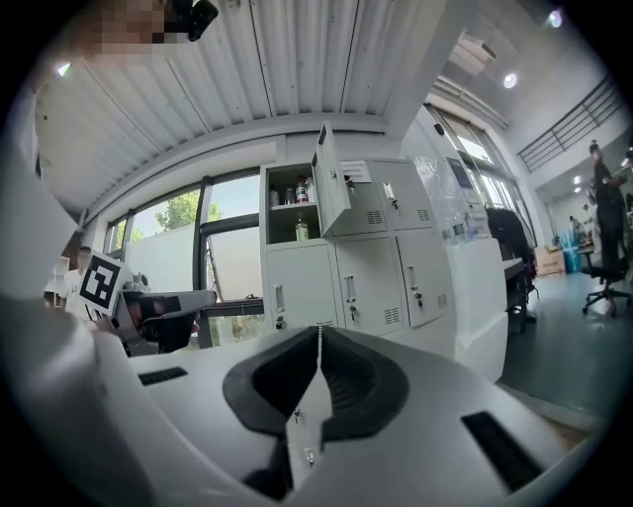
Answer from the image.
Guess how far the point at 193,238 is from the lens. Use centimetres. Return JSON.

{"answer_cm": 129.6}

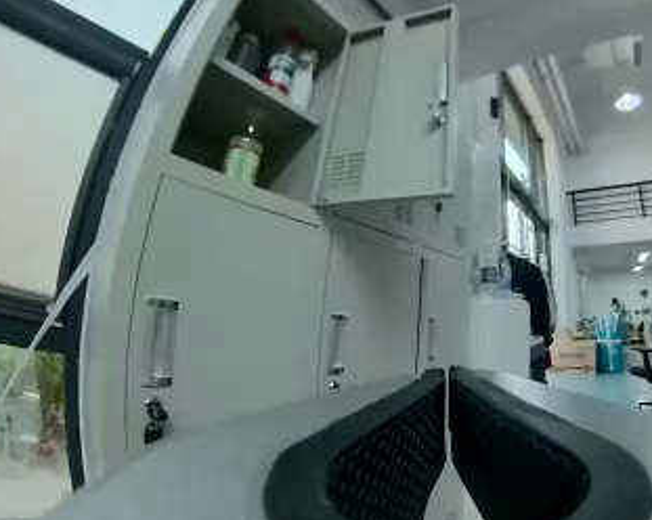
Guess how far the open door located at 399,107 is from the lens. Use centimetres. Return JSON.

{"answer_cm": 49.9}

